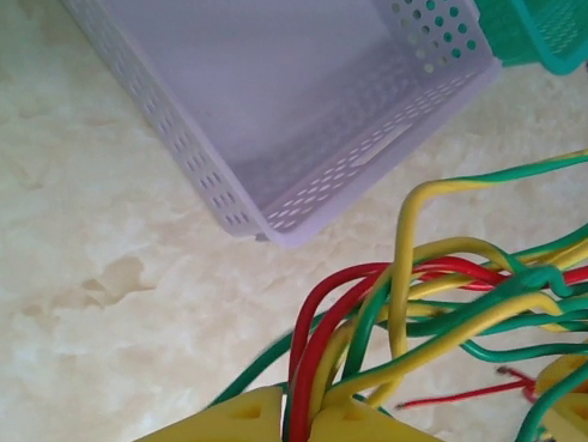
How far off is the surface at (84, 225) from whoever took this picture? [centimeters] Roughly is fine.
30

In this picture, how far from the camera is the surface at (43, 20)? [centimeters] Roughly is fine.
30

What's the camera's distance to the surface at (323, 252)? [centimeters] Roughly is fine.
38

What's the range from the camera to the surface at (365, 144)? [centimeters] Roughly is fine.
38

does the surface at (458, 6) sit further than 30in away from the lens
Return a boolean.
False

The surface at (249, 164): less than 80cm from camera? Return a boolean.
True

